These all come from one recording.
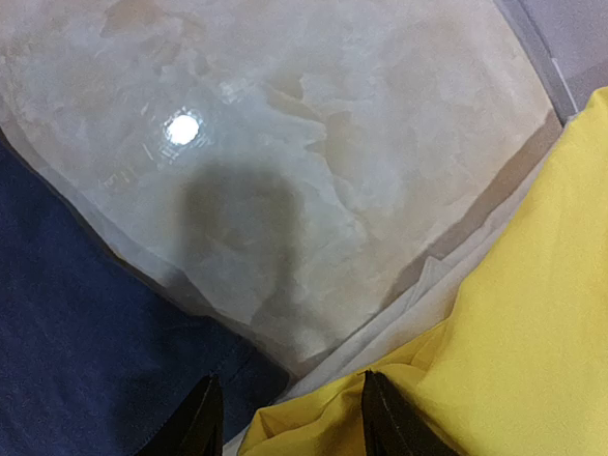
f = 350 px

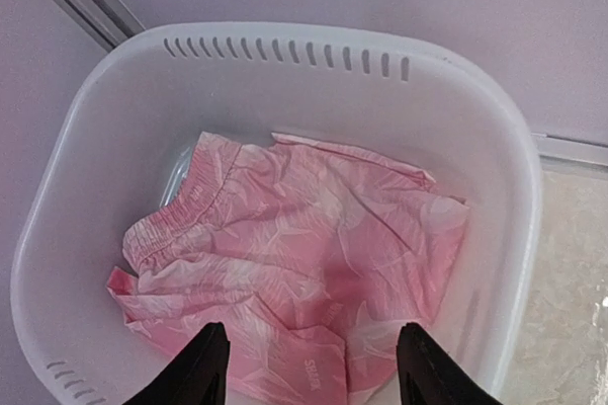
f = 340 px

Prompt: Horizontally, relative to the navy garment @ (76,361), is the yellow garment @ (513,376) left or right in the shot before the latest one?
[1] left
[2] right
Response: [2]

